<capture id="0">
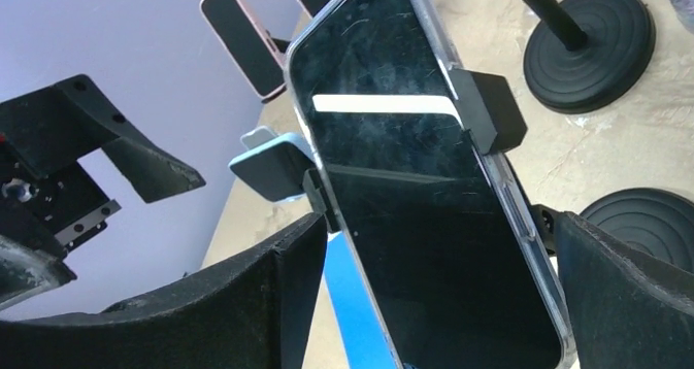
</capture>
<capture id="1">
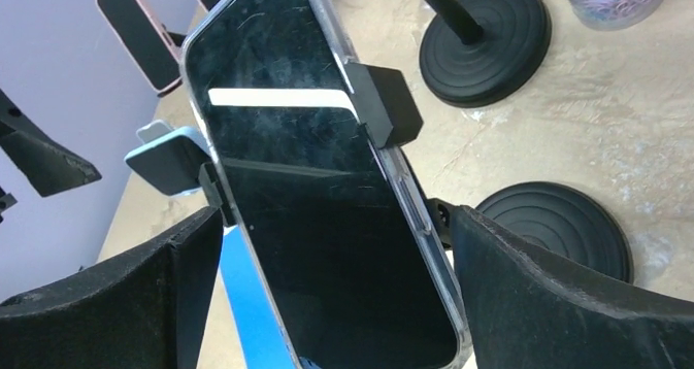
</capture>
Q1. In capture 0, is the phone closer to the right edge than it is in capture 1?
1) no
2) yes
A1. 2

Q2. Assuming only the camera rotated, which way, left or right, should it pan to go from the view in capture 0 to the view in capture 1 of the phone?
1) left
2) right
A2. 2

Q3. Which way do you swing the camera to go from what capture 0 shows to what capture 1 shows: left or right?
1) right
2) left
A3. 1

